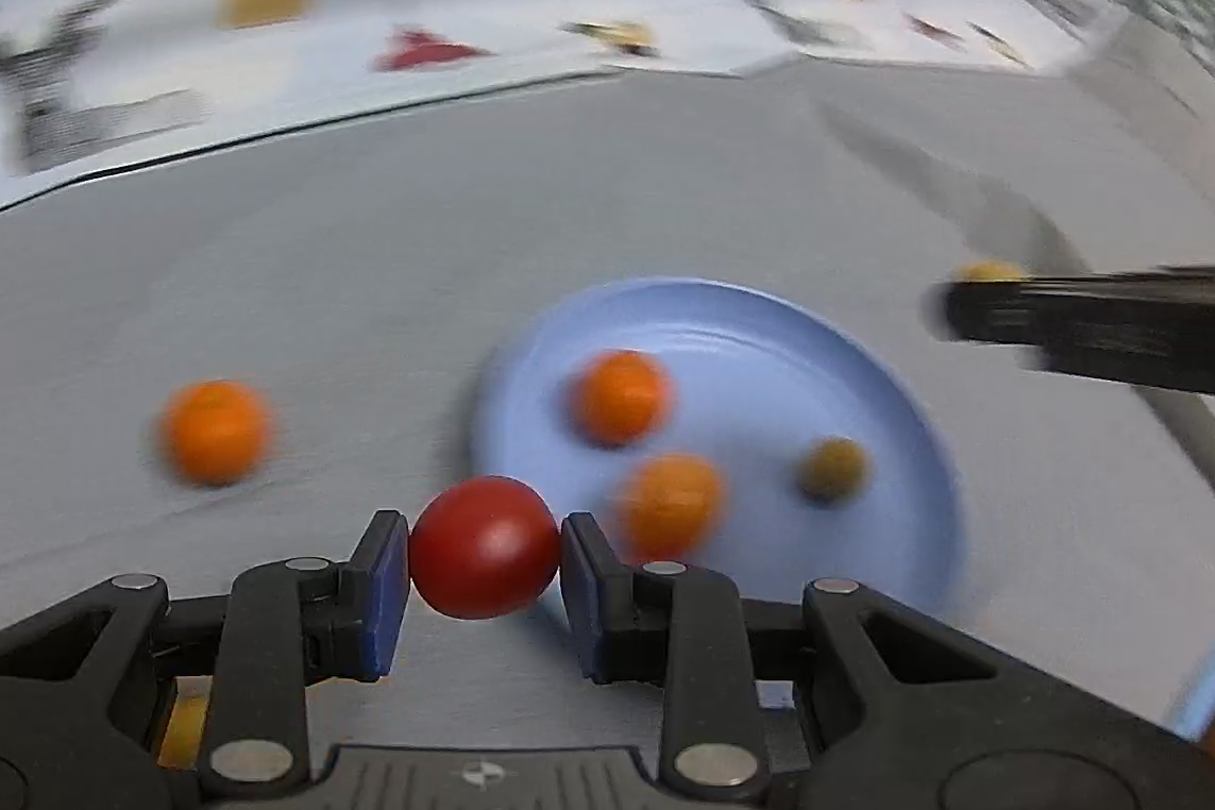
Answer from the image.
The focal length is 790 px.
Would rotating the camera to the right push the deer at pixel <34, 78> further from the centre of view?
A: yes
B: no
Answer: A
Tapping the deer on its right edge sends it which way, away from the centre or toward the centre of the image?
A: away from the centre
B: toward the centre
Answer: A
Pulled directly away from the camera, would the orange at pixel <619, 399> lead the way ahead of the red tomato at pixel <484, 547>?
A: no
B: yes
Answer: B
